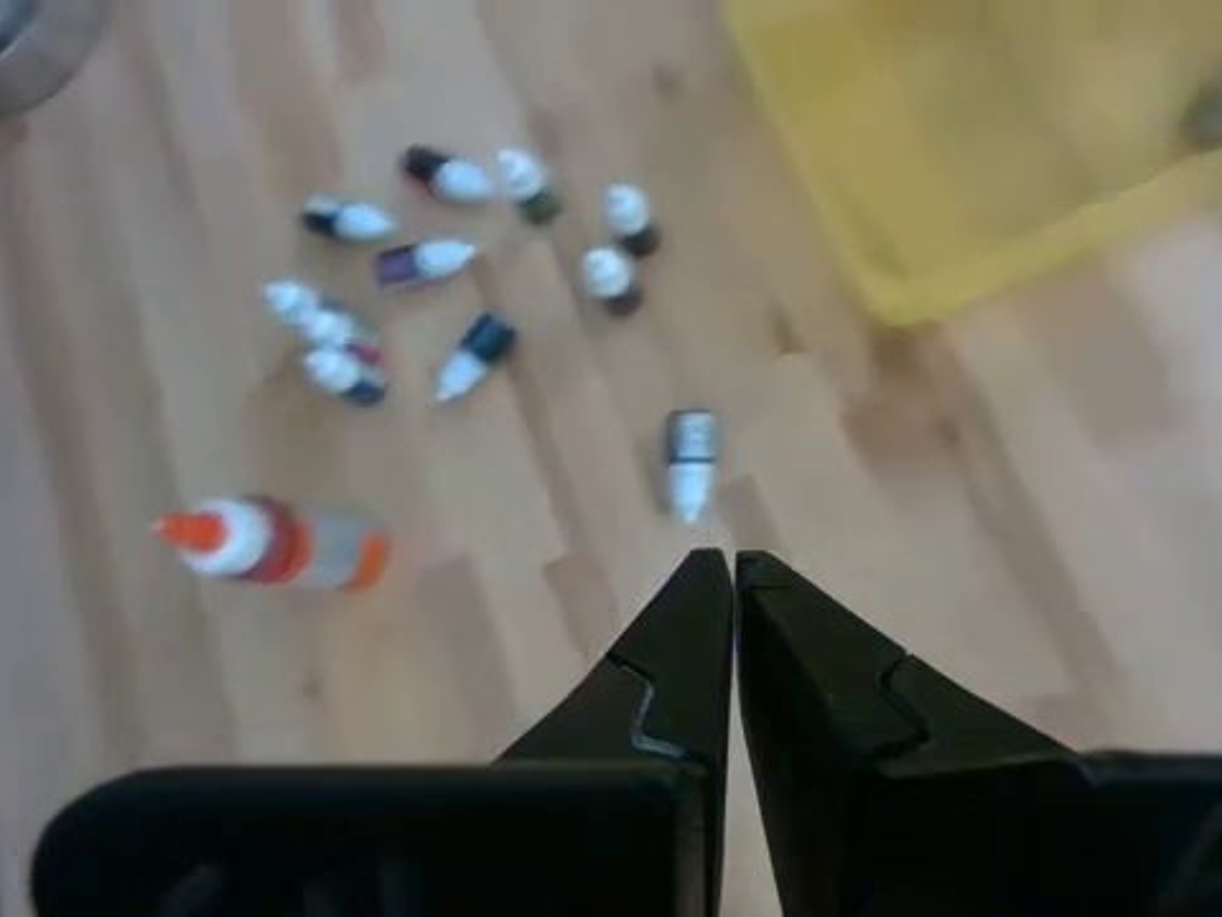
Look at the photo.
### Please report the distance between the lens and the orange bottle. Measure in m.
0.300 meters.

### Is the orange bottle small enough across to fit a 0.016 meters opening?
no

